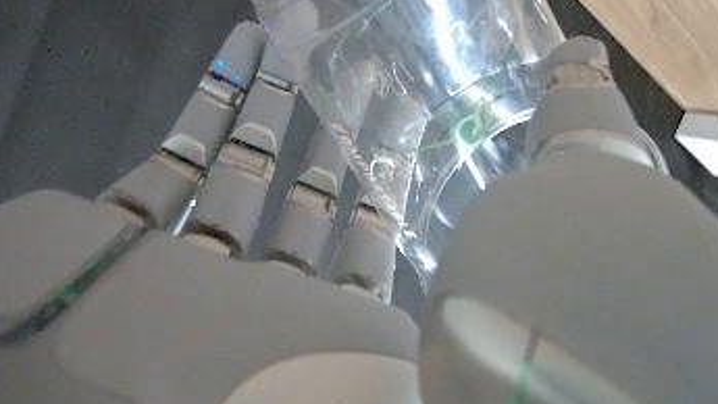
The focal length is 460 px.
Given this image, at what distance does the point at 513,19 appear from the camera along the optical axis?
10.9cm

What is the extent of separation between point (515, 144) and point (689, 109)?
0.86 m

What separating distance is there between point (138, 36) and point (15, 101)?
0.409 feet

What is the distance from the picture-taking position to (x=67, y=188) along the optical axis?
0.45m

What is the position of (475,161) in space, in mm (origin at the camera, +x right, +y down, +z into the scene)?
(28, -9, 112)

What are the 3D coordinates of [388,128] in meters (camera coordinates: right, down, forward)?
(0.007, -0.017, 0.109)

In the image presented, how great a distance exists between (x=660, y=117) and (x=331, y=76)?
847 mm

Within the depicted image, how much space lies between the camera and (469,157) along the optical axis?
0.11 metres

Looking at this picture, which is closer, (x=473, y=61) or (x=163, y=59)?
(x=473, y=61)

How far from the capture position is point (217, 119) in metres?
0.12

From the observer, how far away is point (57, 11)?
1.343ft

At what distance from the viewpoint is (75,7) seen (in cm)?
41.4

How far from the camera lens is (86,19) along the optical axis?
419 millimetres

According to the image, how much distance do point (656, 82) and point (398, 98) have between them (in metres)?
0.81

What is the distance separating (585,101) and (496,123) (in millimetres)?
22

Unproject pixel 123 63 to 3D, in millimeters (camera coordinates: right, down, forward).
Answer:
(-235, -128, 441)

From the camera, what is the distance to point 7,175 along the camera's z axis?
0.43m

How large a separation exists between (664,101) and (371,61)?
2.772ft

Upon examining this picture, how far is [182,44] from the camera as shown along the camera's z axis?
0.46 m
